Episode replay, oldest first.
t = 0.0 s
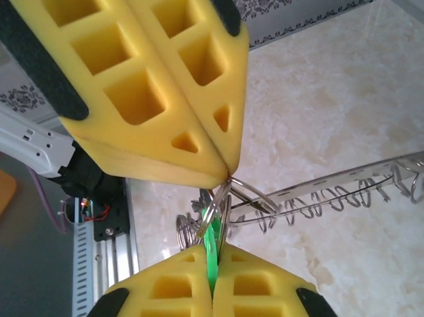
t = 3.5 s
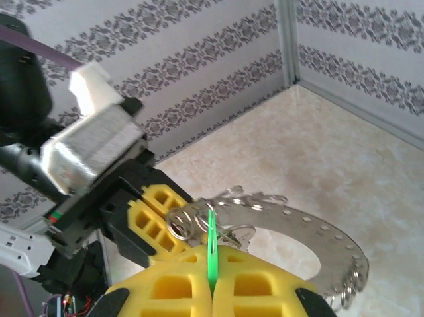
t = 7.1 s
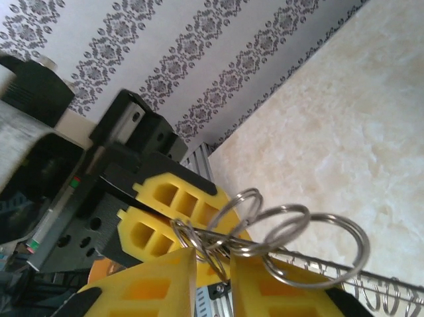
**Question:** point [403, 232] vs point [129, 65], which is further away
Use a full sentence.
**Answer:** Of point [403, 232] and point [129, 65], the one with the larger depth is point [129, 65].

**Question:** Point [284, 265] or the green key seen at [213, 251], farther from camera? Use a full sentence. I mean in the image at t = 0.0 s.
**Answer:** Of point [284, 265] and the green key seen at [213, 251], the more remote from the camera is point [284, 265].

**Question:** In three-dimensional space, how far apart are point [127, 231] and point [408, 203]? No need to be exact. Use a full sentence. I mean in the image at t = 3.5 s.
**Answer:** The vector from point [127, 231] to point [408, 203] has a length of 520 millimeters.

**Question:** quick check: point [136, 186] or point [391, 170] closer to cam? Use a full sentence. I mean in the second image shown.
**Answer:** In the depth comparison of point [136, 186] and point [391, 170], the closer one is point [136, 186].

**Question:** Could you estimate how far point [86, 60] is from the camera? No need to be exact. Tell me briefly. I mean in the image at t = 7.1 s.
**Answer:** The z-distance from the camera to point [86, 60] is 555 millimeters.

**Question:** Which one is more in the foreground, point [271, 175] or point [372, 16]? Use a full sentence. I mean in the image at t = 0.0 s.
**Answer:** Looking at point [271, 175] and point [372, 16], the camera sits closer to point [271, 175].

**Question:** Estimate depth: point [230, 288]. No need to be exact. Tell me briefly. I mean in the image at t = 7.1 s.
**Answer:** Point [230, 288] sits 475 millimeters from the camera.

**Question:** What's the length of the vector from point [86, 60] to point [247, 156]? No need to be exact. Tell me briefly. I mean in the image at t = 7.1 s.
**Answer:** The distance of point [86, 60] from point [247, 156] is about 408 millimeters.

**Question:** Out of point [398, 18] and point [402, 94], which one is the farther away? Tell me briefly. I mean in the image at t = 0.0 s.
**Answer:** For point [398, 18] versus point [402, 94], the deeper object is point [398, 18].

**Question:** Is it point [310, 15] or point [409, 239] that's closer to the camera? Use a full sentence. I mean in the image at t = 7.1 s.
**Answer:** In the comparison between point [310, 15] and point [409, 239], the closer to the camera is point [409, 239].

